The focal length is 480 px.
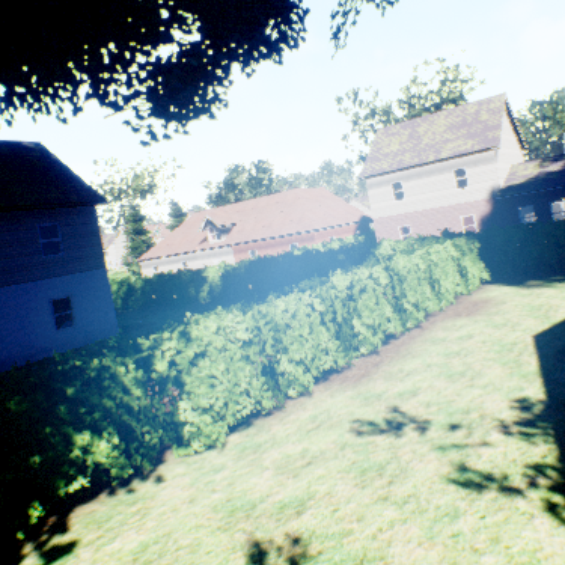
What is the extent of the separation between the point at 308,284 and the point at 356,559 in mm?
7718

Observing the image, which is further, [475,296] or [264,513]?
[475,296]

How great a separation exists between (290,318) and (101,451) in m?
4.48

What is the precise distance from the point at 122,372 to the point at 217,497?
2.59 meters

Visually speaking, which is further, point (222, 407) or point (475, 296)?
point (475, 296)

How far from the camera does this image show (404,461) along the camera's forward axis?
24.5 ft

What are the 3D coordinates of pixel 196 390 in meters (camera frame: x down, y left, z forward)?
(1.90, 1.51, 9.10)

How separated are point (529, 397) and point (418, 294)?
21.8 feet

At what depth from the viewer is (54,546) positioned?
736 centimetres

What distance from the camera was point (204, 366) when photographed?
29.5 ft

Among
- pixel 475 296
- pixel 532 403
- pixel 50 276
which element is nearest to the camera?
pixel 532 403

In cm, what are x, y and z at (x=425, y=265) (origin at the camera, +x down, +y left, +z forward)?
(-59, -479, 1575)

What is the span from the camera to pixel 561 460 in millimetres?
6612

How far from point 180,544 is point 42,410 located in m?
2.97

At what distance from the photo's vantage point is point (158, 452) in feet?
30.1

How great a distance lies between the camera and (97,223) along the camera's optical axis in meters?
25.3

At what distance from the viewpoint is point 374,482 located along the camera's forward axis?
7107 millimetres

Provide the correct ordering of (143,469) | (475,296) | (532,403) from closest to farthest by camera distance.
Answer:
(532,403), (143,469), (475,296)

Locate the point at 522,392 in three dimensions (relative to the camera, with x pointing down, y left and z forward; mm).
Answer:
(2008, -4463, 8945)

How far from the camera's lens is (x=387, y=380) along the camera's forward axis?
1106 centimetres

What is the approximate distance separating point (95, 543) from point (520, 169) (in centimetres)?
3579

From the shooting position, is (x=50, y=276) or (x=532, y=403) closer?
(x=532, y=403)

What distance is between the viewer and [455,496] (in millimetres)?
6377
